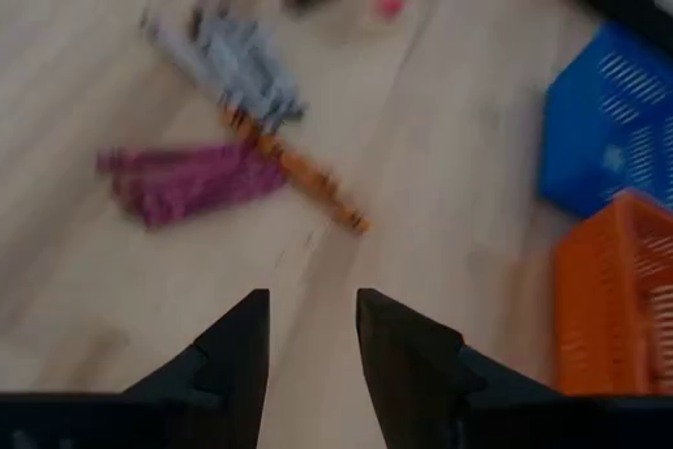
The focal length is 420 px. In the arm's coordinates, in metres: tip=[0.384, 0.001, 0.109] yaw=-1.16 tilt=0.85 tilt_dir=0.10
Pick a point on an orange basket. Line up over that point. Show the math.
Orange basket: at (625, 276)
Spot straight below the gripper: (226, 372)
Error right in the image: about 0.218 m
Error up in the image: about 0.057 m
Image right, in the arm's axes = (cos(yaw), sin(yaw)) = (cos(-1.16), sin(-1.16)) = (0.399, -0.917)
Image up, in the arm's axes = (-sin(yaw), cos(yaw)) = (0.917, 0.399)
Move = error right * image right + error up * image up = 0.218 * (0.399, -0.917) + 0.057 * (0.917, 0.399) = (0.139, -0.177) m
New position = tip + move = (0.384, 0.001) + (0.139, -0.177) = (0.523, -0.176) m
Length of the move = sqrt(0.139^2 + (-0.177)^2) = 0.225 m
Lined up before the move (within 0.02 m)? 0.225 >= 0.02, so no
